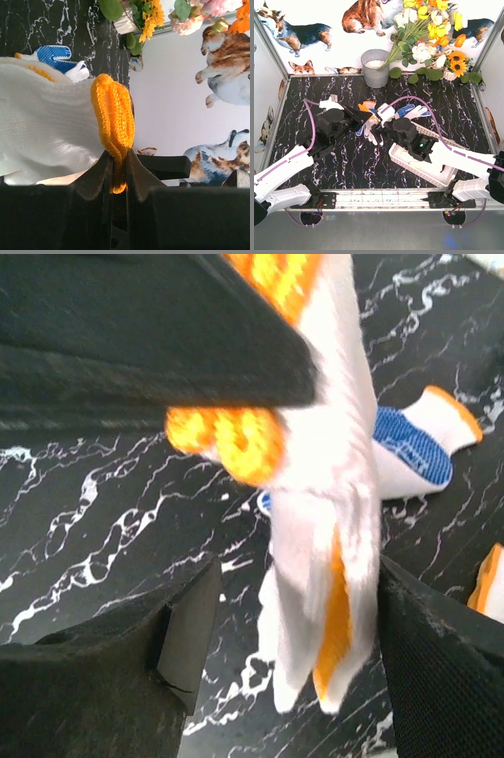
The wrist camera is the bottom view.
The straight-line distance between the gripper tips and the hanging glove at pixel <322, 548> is 4cm.
